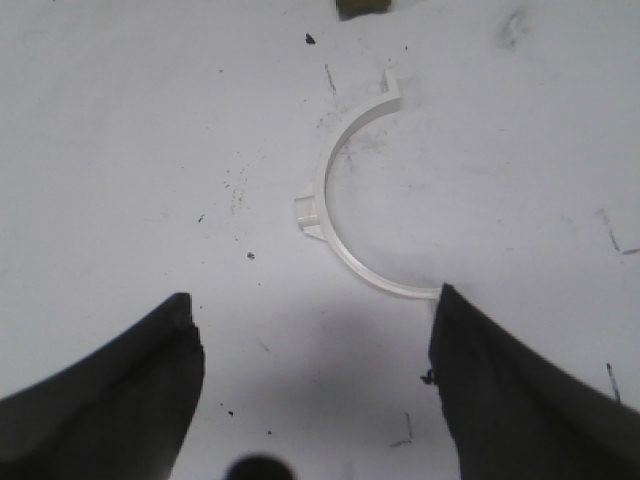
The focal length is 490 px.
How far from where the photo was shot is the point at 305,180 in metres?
0.296

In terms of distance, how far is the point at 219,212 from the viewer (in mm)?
293

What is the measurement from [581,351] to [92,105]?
1.056ft

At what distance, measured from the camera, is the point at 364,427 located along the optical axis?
265mm

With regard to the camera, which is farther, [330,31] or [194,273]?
[330,31]

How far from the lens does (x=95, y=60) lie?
317 mm

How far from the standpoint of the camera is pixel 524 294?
27.7 cm

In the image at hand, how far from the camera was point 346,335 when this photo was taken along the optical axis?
0.903ft

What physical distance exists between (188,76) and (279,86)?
58mm

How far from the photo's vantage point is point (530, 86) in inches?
11.96

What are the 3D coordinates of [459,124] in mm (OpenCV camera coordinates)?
(85, -57, 300)

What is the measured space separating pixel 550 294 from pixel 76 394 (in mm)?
263

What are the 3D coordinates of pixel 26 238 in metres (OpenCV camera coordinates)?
(-0.174, 0.012, 0.293)

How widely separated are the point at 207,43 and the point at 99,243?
0.142 m

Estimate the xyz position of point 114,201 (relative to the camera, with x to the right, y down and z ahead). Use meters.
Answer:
(-0.124, -0.010, 0.296)

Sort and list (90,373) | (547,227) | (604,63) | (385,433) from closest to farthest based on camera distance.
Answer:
(90,373) < (385,433) < (547,227) < (604,63)

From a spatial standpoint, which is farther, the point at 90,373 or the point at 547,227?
the point at 547,227

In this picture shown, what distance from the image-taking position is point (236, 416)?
0.878 feet

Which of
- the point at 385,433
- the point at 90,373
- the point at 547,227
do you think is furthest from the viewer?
the point at 547,227

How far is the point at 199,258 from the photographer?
11.31 inches

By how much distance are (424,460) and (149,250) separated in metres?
0.192

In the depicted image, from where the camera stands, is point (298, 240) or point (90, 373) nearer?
point (90, 373)

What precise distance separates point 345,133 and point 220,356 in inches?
5.84
